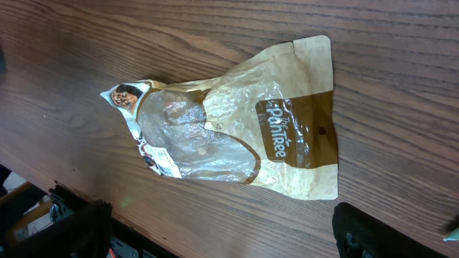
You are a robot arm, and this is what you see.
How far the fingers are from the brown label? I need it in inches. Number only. 4.9
